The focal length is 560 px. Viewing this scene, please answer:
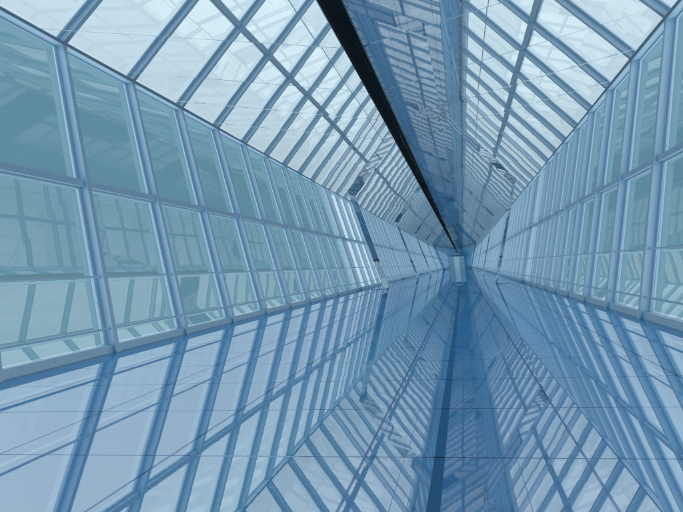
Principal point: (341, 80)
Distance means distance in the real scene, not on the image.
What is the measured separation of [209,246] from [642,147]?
21.3 m

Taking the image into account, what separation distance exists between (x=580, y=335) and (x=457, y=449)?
4.54 metres

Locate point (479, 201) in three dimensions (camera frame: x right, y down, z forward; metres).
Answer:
(7.34, 6.45, 30.10)

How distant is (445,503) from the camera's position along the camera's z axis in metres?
2.14

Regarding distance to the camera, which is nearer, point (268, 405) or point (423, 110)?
point (268, 405)

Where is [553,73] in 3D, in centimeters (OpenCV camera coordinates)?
(399, -12, 1060)

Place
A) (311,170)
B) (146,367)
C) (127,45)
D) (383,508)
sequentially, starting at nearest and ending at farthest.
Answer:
1. (383,508)
2. (146,367)
3. (127,45)
4. (311,170)

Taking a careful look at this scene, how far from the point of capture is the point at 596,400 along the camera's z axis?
11.7 feet

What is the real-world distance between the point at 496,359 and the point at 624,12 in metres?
5.55

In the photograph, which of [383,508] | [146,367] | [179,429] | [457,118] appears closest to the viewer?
[383,508]

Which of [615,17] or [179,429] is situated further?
[615,17]

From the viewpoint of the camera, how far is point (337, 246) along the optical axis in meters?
37.9

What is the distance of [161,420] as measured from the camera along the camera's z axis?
11.9ft

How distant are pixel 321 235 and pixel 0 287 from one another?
3227 cm

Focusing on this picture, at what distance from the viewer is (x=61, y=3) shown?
23.5 ft

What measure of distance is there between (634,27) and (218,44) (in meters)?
6.65

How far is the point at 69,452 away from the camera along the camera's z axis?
3041 mm

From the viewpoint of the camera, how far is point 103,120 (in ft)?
142

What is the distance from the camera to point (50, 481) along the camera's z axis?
8.57 ft

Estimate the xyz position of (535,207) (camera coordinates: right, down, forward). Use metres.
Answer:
(8.13, 5.34, 23.62)

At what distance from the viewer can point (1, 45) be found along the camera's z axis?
49.1m

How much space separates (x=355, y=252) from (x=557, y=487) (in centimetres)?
2358

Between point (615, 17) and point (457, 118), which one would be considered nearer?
point (615, 17)
